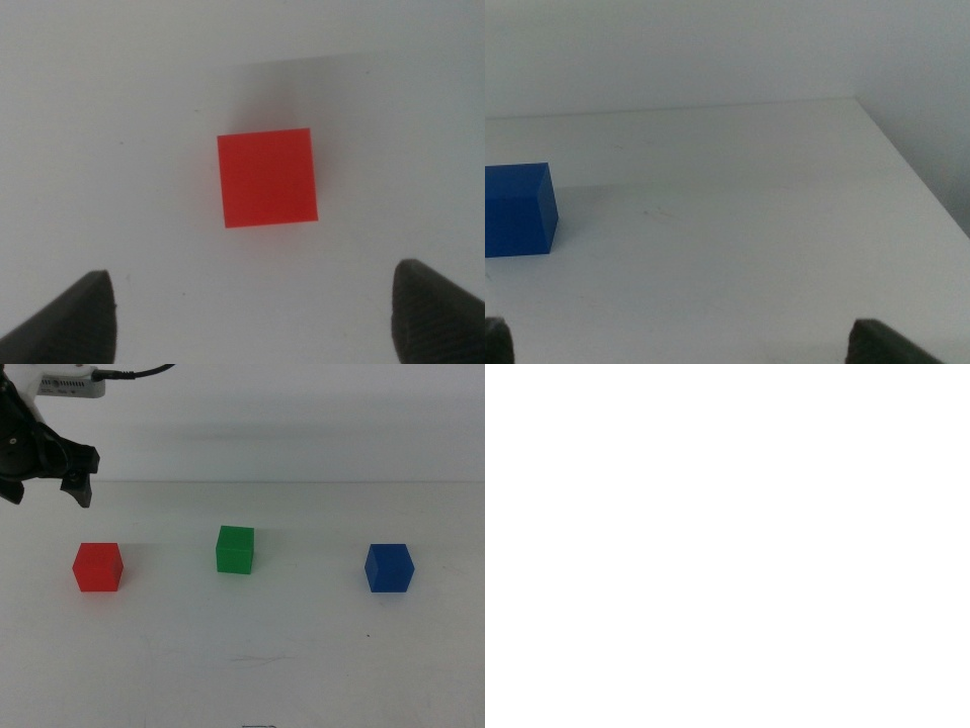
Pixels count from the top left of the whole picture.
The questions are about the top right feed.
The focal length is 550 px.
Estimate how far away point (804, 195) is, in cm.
46.4
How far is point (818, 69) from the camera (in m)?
0.63
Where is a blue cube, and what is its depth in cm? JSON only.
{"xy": [512, 208], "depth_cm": 38.7}
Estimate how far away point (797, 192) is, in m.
0.47
